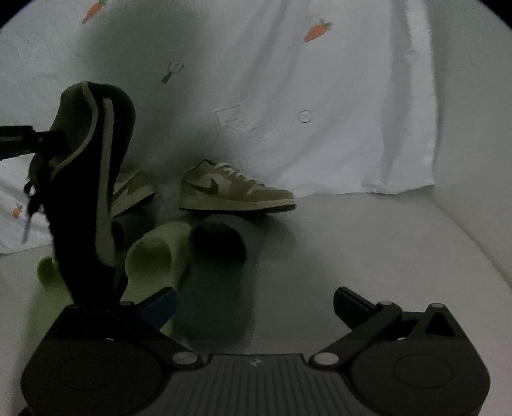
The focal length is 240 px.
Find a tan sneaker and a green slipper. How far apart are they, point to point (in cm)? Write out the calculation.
Tan sneaker: at (236, 189), depth ≈ 43.0 cm
Green slipper: at (153, 252), depth ≈ 35.4 cm
Gap across the image ≈ 16.9 cm
Depth gap = 43.0 − 35.4 = 7.6 cm
Distance = √(gap across the image² + depth gap²) = √(16.9² + 7.6²) = 18.5 cm
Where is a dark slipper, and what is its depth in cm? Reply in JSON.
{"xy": [221, 240], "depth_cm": 34.9}
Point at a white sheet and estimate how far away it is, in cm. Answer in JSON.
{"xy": [336, 106], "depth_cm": 43.0}
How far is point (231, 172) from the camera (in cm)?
43.9
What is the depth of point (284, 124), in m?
0.457
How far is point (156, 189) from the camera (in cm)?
51.6
